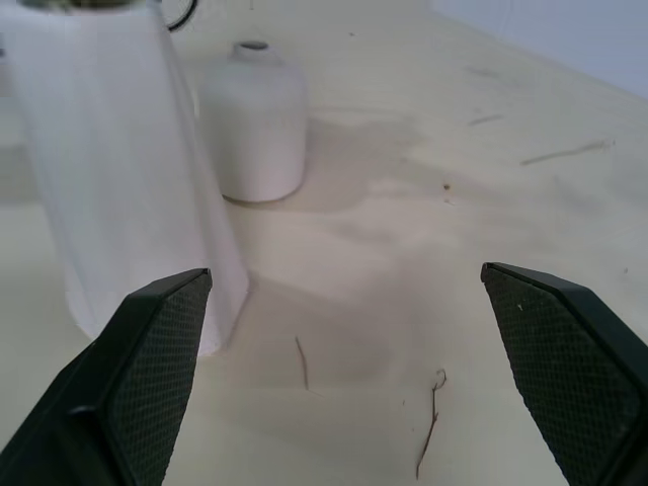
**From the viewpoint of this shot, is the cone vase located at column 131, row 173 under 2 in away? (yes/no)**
no

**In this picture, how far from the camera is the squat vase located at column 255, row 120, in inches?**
9.4 in

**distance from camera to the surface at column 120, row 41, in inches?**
4.2 in

